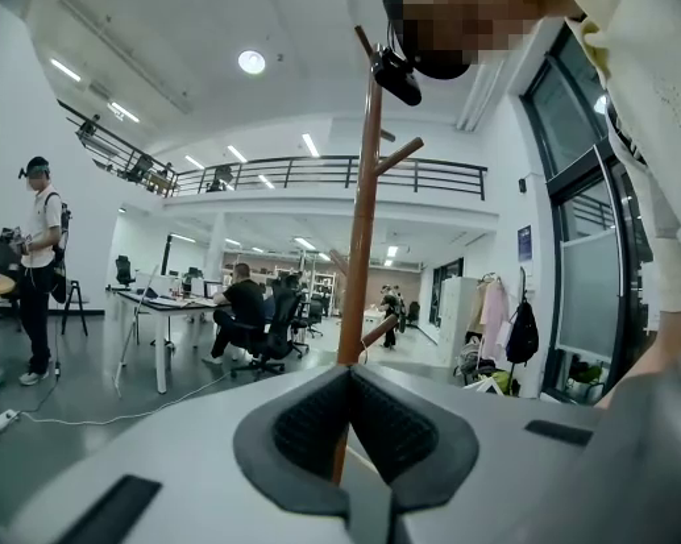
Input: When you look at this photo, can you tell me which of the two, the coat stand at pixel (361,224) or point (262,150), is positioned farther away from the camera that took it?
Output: Probably point (262,150).
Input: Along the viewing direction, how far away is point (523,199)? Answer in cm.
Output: Point (523,199) sits about 232.0 cm away.
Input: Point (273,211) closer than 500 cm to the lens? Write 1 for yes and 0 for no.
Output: 1
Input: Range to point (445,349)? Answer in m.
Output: Approximately 3.623 m.
